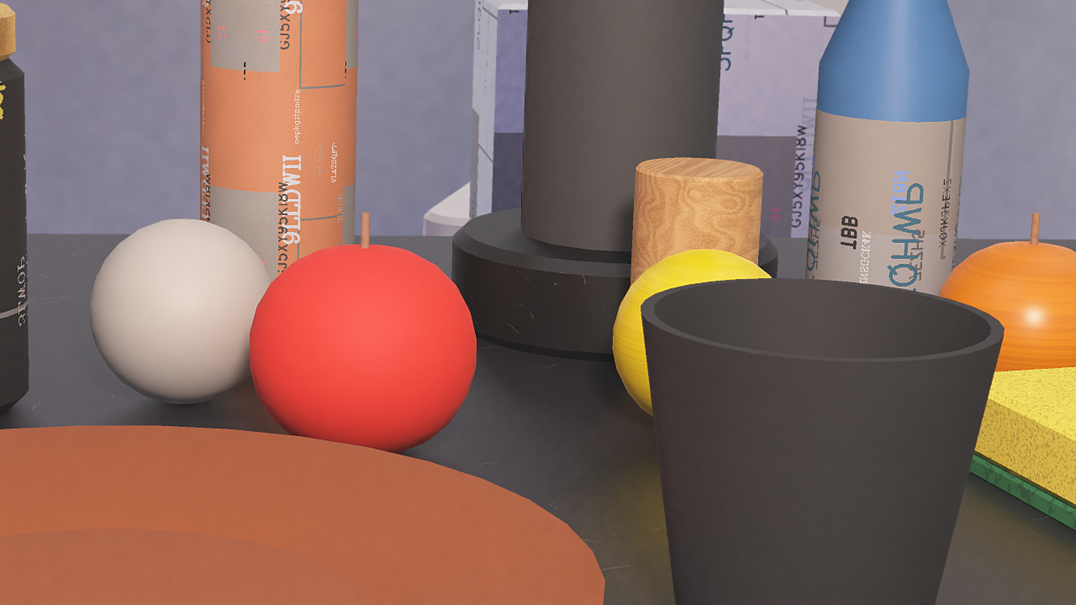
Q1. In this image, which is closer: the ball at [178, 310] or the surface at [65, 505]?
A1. The surface at [65, 505]

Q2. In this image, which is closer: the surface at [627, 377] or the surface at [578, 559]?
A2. The surface at [578, 559]

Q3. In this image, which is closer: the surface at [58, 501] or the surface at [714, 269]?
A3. The surface at [58, 501]

